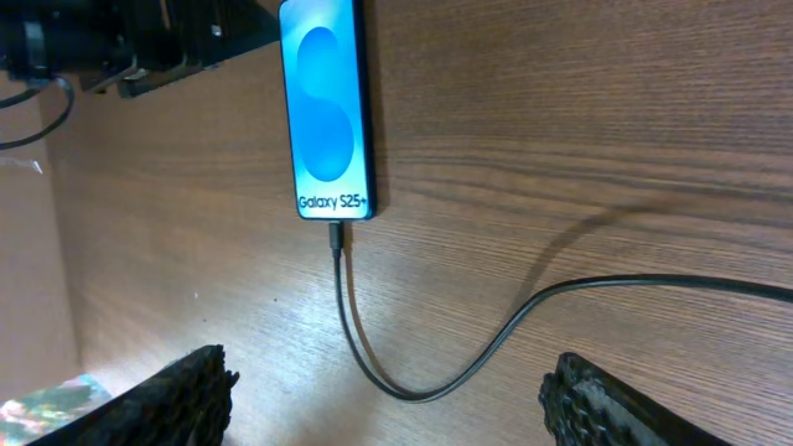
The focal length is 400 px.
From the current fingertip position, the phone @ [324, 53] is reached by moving 1.9 in to the left, 2.4 in up and 8.7 in forward.
